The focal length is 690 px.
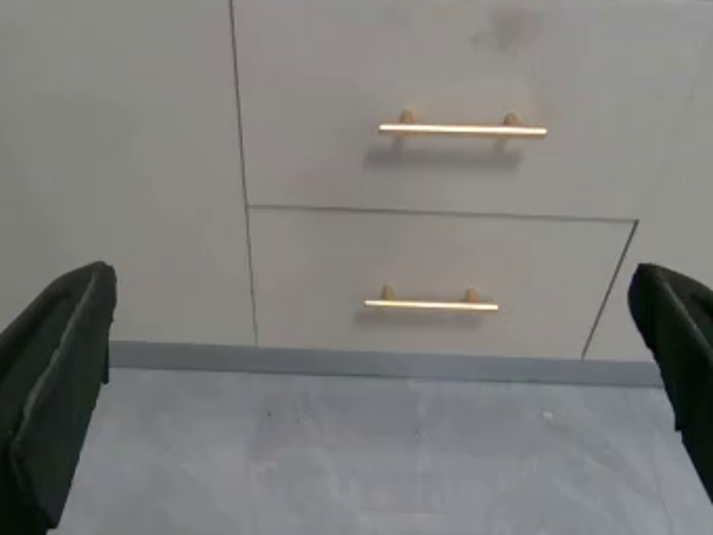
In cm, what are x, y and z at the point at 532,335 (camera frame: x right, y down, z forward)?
(21.1, 8.3, 85.0)

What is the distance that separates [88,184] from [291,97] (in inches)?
9.24

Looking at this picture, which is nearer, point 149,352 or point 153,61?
point 153,61

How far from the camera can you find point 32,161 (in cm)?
68.6

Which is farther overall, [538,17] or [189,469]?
[189,469]

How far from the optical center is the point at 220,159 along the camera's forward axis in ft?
2.236

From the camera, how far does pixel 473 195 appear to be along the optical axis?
707mm

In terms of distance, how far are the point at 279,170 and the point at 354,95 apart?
0.359 feet

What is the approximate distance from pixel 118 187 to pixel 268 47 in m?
0.222

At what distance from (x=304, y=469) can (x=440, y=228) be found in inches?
13.26

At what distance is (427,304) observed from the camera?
0.790m

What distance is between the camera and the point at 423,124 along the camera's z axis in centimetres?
65.2

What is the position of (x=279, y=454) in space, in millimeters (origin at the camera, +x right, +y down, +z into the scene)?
(-96, 230, 846)

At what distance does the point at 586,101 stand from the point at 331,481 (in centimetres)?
50.6

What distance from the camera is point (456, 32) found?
59.5 centimetres

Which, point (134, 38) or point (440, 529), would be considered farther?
point (440, 529)

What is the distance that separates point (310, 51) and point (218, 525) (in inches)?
20.46

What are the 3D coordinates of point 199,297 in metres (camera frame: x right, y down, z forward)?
(-0.184, 0.036, 0.810)

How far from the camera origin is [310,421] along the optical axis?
2.912ft

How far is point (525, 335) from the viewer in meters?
0.850

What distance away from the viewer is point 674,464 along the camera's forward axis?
89.8cm
